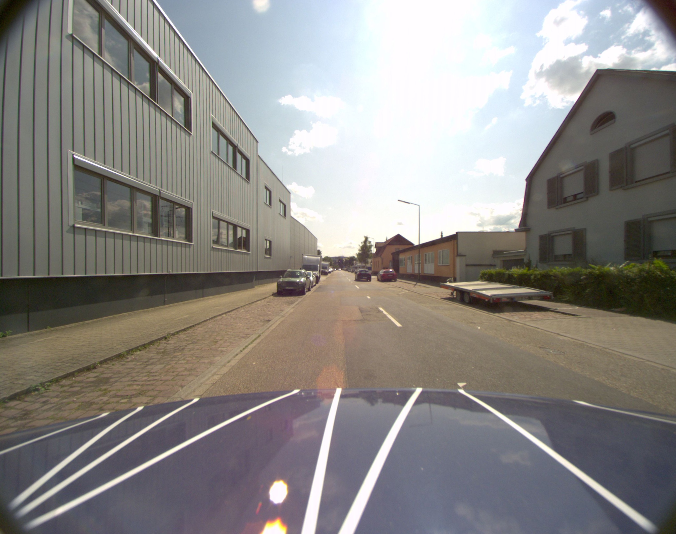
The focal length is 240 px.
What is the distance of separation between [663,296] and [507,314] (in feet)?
12.1

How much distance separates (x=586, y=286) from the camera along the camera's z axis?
856 cm

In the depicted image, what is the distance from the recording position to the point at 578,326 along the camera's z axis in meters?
7.56

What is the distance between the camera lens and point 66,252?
5.90 metres

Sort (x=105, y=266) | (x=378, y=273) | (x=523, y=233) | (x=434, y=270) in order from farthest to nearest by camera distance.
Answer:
(x=378, y=273)
(x=434, y=270)
(x=523, y=233)
(x=105, y=266)

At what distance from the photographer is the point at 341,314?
32.7 feet

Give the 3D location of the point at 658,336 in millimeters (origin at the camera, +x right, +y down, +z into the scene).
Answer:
(8662, 1823, 6449)

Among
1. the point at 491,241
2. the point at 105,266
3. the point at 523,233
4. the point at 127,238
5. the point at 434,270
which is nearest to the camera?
the point at 105,266

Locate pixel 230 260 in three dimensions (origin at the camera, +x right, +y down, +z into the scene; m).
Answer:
(-6.31, -0.55, 13.81)

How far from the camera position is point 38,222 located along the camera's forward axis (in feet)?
17.7

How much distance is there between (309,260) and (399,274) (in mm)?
15301

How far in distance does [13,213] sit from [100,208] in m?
1.94

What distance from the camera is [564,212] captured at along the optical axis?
12818 millimetres

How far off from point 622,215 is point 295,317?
1423 cm

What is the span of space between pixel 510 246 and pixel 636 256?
8.86 m

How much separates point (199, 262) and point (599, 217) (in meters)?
18.6

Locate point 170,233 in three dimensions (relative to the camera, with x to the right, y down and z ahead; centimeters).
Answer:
(-672, -145, 946)

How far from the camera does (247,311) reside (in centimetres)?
960

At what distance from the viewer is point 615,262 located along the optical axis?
33.8 ft

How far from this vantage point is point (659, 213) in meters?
8.90

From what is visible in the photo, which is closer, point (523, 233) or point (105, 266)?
point (105, 266)

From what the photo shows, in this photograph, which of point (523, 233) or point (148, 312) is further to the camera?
point (523, 233)

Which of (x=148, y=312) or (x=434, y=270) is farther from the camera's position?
(x=434, y=270)
